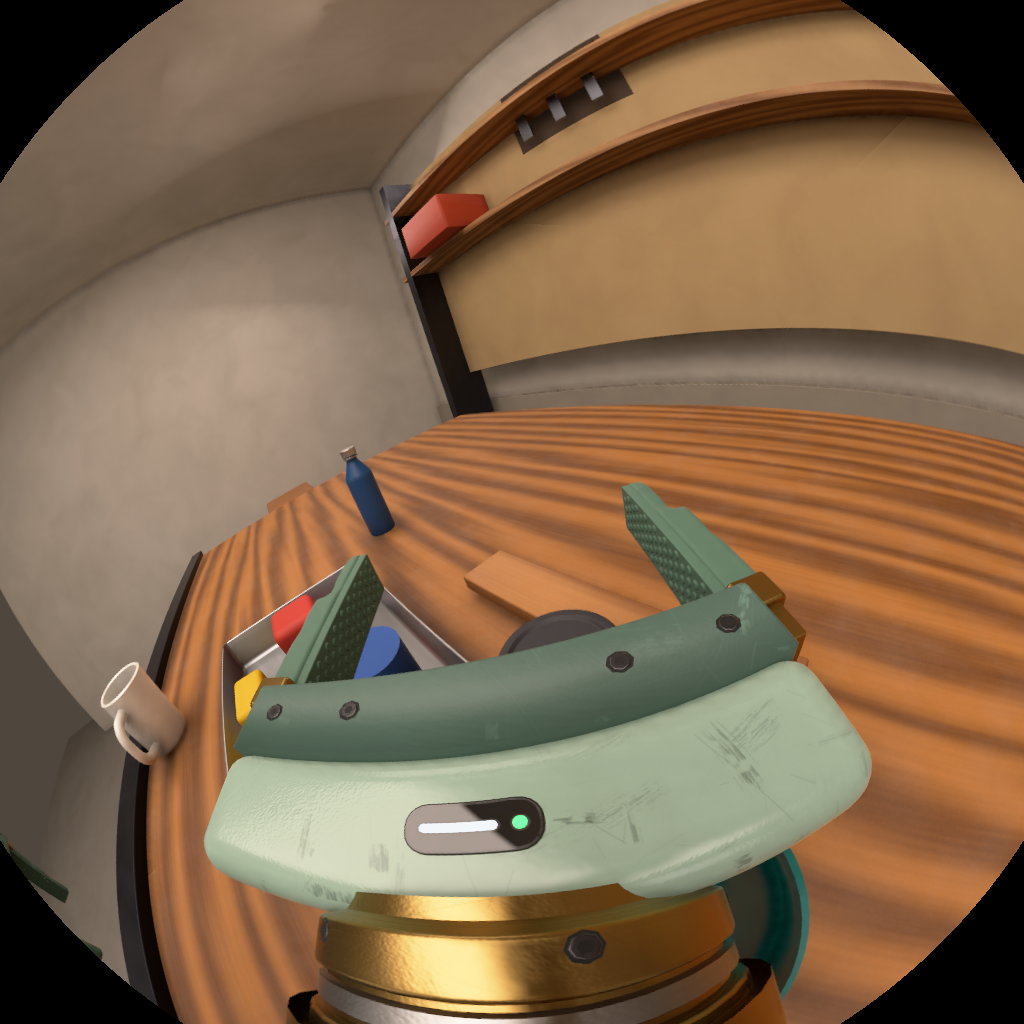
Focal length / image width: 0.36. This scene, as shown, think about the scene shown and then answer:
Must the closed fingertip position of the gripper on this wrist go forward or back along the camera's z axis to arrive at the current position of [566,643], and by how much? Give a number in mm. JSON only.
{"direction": "back", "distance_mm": 89}

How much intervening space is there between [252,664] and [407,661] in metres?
0.231

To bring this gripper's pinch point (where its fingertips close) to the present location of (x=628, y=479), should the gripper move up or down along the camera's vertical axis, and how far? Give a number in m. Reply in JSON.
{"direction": "up", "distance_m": 0.052}

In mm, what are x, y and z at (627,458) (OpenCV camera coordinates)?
(160, -74, 486)

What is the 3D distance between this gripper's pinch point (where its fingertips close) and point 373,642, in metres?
0.121

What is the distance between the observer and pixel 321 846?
3.2cm

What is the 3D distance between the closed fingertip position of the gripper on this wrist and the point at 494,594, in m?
0.133

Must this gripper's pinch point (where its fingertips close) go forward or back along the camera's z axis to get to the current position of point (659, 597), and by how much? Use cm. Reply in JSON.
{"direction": "forward", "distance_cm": 9.3}

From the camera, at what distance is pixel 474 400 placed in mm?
2053

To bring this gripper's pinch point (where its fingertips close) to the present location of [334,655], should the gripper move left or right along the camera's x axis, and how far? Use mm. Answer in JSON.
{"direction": "left", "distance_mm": 50}

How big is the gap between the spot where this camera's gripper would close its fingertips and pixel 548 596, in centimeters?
11.7

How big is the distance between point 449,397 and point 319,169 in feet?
6.129

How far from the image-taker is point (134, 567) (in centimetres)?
141.0

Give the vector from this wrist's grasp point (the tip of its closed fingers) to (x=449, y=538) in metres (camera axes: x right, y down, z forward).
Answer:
(-0.067, 0.019, 0.275)

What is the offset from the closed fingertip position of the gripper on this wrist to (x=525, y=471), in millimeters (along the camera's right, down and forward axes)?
(27, -74, 401)

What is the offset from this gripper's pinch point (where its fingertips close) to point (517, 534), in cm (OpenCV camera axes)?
(1.3, 1.2, 23.7)

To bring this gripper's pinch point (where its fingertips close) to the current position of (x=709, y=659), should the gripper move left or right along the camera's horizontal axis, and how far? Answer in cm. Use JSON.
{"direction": "right", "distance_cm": 3.8}

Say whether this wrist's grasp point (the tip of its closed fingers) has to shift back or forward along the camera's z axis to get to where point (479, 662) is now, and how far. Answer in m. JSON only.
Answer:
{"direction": "back", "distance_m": 0.088}

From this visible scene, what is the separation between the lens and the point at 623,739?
4.2 centimetres

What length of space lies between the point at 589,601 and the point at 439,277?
6.879 ft
